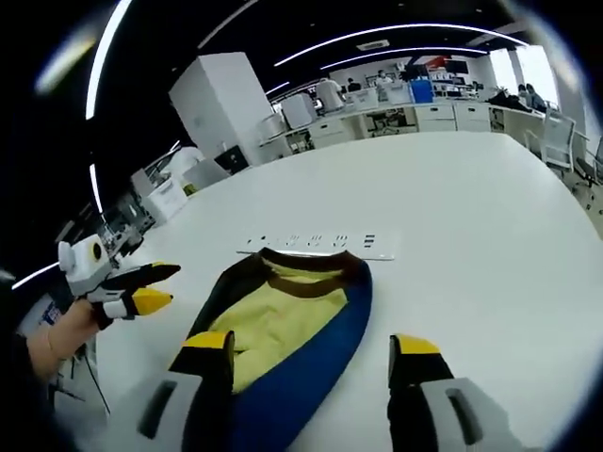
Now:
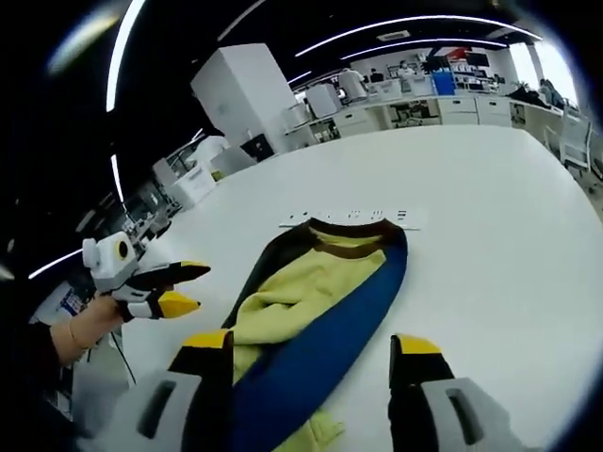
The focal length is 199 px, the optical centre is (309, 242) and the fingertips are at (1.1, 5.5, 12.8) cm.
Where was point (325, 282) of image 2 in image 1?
[278, 327]
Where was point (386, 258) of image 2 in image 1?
[347, 299]
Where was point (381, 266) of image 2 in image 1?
[342, 307]
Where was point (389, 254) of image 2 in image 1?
[351, 294]
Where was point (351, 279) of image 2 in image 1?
[307, 324]
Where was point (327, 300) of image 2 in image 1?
[280, 349]
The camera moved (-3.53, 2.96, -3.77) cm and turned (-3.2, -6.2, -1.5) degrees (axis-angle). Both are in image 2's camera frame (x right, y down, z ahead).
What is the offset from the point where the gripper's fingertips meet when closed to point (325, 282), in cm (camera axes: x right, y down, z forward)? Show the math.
Match in image 1: (278, 327)
Lens distortion: too large to triangulate
Estimated depth ≈ 25.4 cm
Right of the camera = (x − centre x) × depth / focal length = (325 − 309) × 25.4 / 199 = 2.0 cm
Down from the camera = (y − centre y) × depth / focal length = (282 − 242) × 25.4 / 199 = 5.1 cm
From the fingertips = (right, down, depth) − fingertips = (2.0, 5.1, 25.4) − (1.1, 5.5, 12.8) = (0.9, -0.4, 12.6) cm
Between the fingers? no
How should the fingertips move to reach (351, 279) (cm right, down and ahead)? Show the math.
Match in image 1: (307, 324)
Lens distortion: too large to triangulate
Estimated depth ≈ 24.2 cm
Right of the camera ≈ 5.3 cm
Down from the camera ≈ 4.6 cm
From the fingertips = (right, down, depth) − fingertips = (5.3, 4.6, 24.2) − (1.1, 5.5, 12.8) = (4.2, -0.9, 11.4) cm
Between the fingers? no
